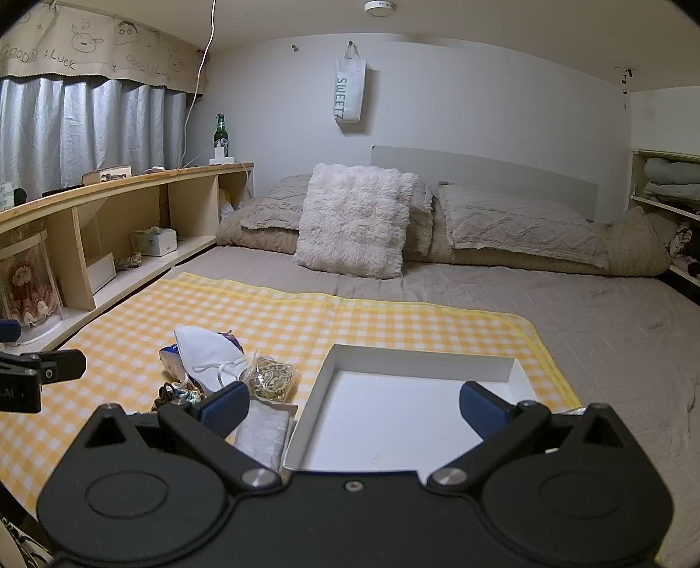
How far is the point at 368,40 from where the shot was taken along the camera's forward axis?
1.11 m

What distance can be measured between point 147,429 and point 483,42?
1.67 metres

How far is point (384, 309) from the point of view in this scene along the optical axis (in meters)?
0.78

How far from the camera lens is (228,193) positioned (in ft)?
4.61

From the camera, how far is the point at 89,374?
42.2 centimetres

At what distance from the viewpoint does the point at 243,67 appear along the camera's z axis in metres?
1.20

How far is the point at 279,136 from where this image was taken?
1348 millimetres

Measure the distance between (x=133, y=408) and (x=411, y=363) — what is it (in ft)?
1.49

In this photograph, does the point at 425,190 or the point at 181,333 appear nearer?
the point at 181,333

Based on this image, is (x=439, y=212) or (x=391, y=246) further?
(x=439, y=212)

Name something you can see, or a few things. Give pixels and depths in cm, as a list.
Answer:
- white box (393,419): 44.4 cm
- fluffy white cushion (355,222): 97.9 cm
- mask (206,354): 46.5 cm
- green bottle (221,133): 130.2 cm

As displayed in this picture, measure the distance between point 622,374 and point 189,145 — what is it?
6.354 ft

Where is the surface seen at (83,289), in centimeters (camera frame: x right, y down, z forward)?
(-63.1, -3.3, 55.3)

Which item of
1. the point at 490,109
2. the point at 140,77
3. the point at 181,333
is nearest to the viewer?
the point at 181,333

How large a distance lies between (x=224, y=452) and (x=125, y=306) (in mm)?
804

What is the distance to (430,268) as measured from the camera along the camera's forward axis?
1.09 metres

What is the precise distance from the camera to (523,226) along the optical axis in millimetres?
1080

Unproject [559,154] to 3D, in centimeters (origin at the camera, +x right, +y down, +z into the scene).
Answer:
(97.1, -71.8, 122.6)
